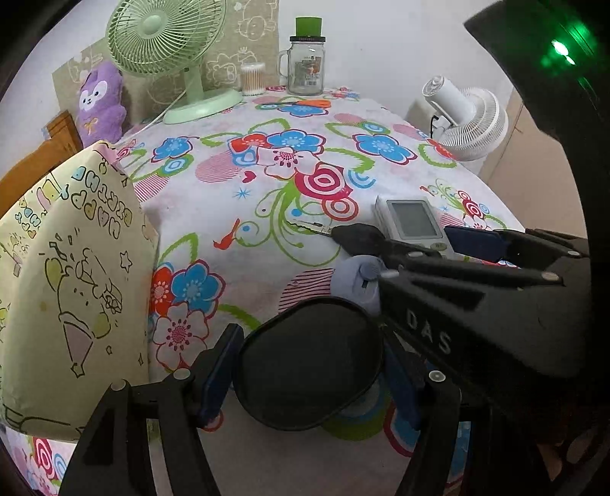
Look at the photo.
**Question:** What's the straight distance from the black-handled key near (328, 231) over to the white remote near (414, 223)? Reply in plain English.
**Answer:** The real-world distance between the black-handled key near (328, 231) and the white remote near (414, 223) is approximately 6.2 cm.

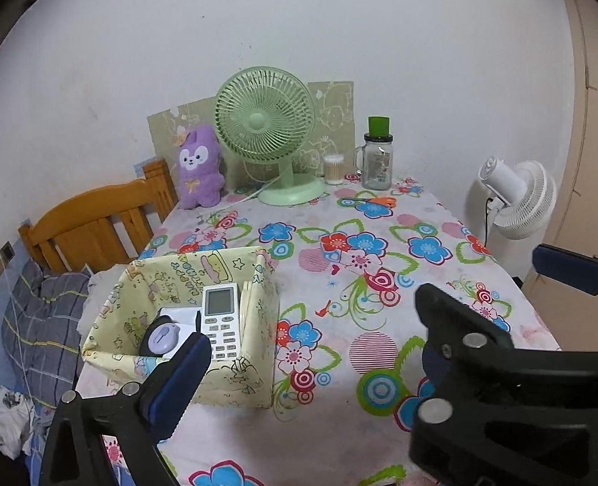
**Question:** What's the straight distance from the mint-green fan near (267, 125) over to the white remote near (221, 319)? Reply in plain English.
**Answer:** The real-world distance between the mint-green fan near (267, 125) and the white remote near (221, 319) is approximately 36.7 cm.

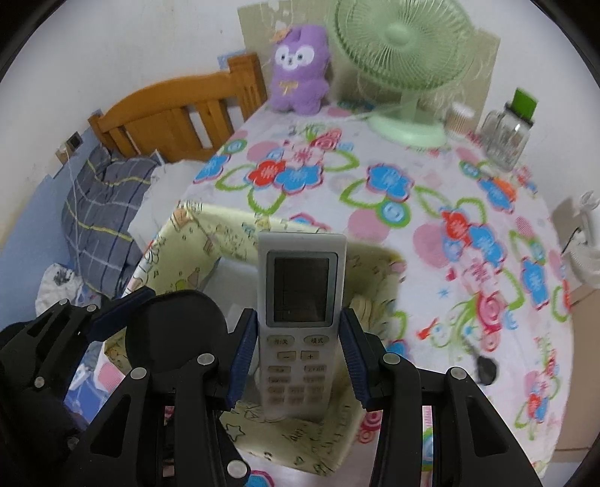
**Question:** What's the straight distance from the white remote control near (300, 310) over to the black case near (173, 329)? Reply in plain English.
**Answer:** The real-world distance between the white remote control near (300, 310) and the black case near (173, 329) is approximately 7.4 cm.

